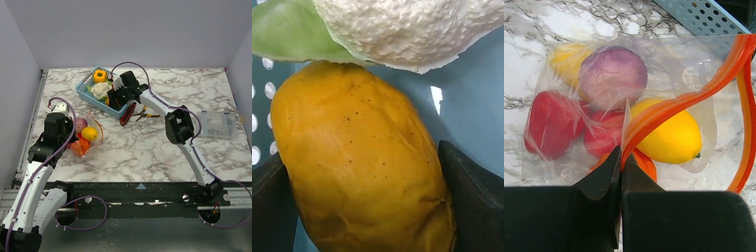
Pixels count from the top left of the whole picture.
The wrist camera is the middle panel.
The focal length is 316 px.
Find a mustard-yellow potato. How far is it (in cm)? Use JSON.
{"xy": [365, 177], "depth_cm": 9.7}
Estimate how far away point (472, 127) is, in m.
0.153
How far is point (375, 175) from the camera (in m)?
0.097
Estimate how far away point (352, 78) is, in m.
0.112
